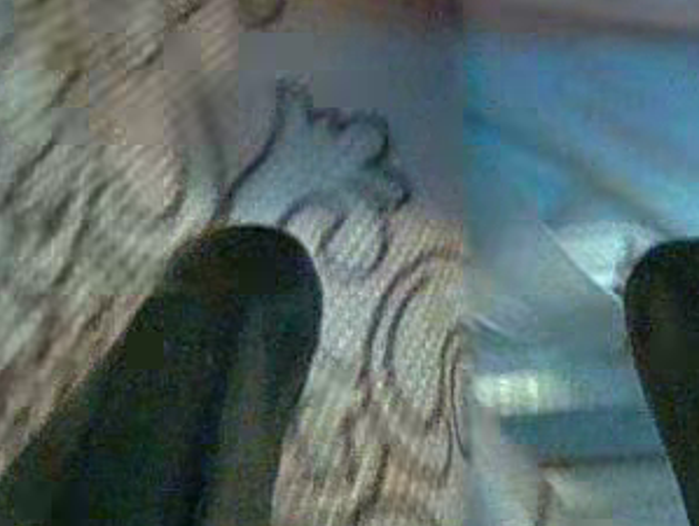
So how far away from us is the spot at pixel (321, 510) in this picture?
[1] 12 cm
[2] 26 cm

1

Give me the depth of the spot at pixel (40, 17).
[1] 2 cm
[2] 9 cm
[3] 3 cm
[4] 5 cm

2

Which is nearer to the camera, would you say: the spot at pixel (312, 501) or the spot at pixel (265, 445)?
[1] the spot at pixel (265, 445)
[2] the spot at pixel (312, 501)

1

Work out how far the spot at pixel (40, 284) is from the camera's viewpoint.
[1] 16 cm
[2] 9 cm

2

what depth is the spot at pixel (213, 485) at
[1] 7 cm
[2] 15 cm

1

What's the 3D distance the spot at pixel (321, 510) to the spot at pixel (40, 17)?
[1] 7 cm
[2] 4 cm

1

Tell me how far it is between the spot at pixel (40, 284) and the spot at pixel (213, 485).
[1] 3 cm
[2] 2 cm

1

